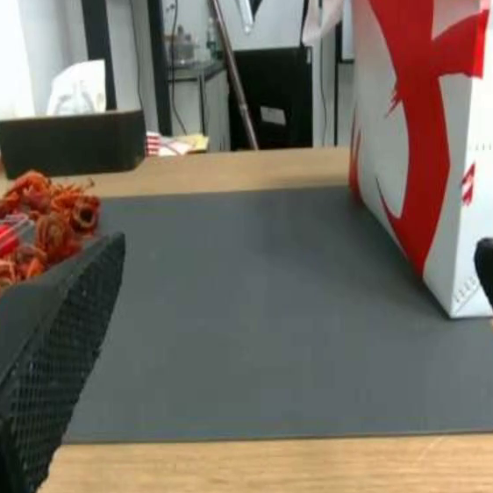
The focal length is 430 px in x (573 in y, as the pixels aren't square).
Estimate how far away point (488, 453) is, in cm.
22.0
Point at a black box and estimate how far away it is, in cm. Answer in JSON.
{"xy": [92, 142], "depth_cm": 74.1}
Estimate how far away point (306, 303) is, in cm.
35.7
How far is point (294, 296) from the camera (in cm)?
36.6
